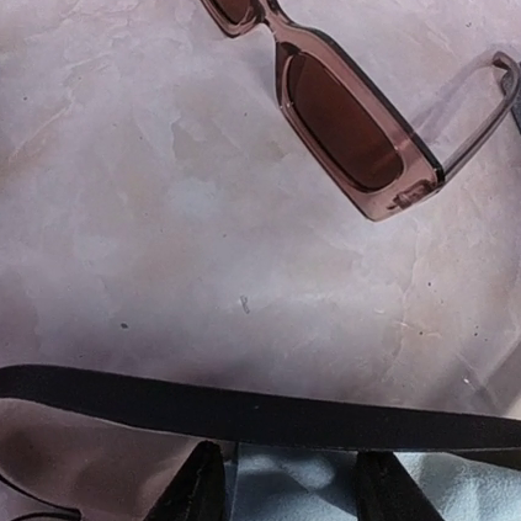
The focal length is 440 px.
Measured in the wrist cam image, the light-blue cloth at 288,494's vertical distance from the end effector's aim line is 2.1 cm down.
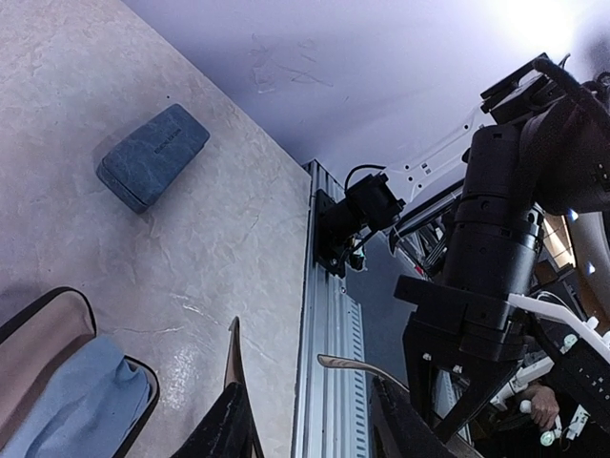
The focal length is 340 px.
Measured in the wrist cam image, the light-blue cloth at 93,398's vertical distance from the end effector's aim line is 8.0 cm down.
